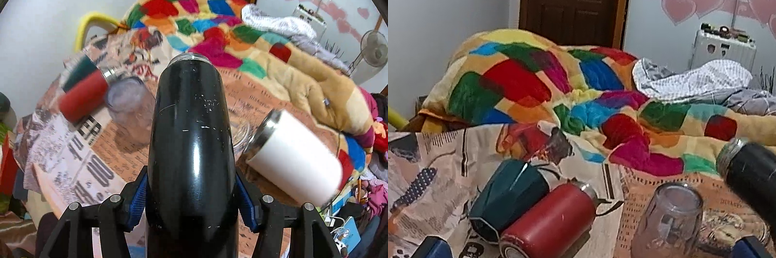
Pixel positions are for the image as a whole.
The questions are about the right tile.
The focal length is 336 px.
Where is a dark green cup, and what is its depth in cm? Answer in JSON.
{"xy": [504, 197], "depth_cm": 35.4}
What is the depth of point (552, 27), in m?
2.796
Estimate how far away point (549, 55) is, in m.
0.961
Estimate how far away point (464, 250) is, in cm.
35.4
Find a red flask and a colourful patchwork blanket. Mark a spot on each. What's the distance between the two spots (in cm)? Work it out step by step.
Red flask: pixel (548, 235), depth ≈ 32.3 cm
Colourful patchwork blanket: pixel (570, 99), depth ≈ 92.8 cm
Difference in the image plane ≈ 21.8 cm
Depth difference = 92.8 - 32.3 = 60.5 cm
Straight-line distance = sqrt(difference in the image plane^2 + depth difference^2) = sqrt(21.8^2 + 60.5^2) = 64.3 cm
